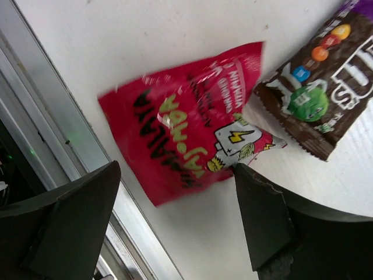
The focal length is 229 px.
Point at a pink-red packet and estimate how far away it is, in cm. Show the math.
Position in the image: (186, 119)
Opposite edges: (178, 66), (219, 181)
Size in pixels = sqrt((219 - 178)^2 + (181 - 66)^2) = 122 px
True size: about 7.5 cm
Distance from the camera = focal length * true size / size in pixels = 229 * 7.5 / 122 = 14.1 cm
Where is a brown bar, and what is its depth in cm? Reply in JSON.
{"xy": [317, 87], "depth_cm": 12.7}
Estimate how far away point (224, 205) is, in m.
0.17
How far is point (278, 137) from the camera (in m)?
0.15
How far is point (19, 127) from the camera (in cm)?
17.4
